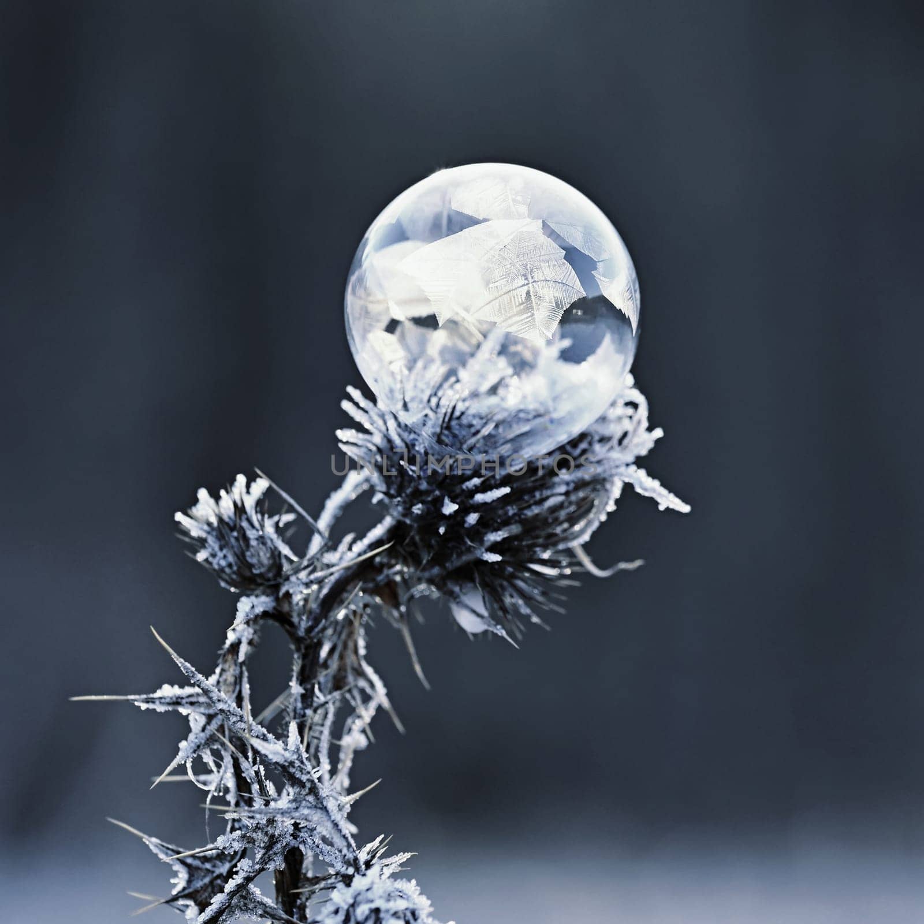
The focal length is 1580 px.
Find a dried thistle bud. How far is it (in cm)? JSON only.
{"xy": [238, 536], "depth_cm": 19.6}
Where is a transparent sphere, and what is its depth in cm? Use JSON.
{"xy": [495, 302], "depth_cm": 18.5}
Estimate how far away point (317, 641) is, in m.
0.201
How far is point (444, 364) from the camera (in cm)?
18.7
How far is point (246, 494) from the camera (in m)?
0.198
